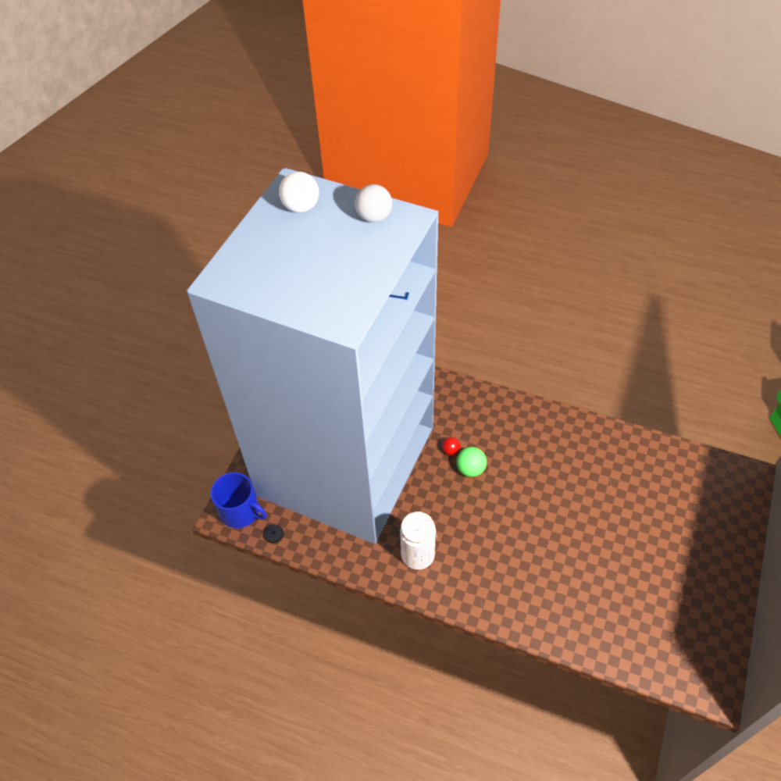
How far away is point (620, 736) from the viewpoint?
222.8cm

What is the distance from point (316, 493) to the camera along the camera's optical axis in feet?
5.638

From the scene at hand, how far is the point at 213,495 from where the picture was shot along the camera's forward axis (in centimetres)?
179.0

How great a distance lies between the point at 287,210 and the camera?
4.669ft

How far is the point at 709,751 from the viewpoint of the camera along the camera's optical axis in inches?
67.57

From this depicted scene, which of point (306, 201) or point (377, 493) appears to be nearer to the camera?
point (306, 201)

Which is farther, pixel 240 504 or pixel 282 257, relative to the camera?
pixel 240 504

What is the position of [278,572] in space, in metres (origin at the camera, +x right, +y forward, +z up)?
(-0.345, 2.532, -0.561)

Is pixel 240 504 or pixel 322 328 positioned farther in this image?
pixel 240 504

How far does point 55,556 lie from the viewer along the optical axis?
258.6 centimetres

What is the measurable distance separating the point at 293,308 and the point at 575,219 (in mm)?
2372

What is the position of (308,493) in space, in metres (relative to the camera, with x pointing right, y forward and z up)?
(-0.174, 1.734, -0.216)

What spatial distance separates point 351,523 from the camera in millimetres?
1763

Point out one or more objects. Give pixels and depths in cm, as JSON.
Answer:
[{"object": "ball", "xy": [298, 191], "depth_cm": 136.7}]

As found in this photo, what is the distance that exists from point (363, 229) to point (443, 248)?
6.470 ft

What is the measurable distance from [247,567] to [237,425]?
3.439ft

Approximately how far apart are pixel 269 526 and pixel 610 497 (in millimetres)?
762

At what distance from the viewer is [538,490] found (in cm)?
185.9
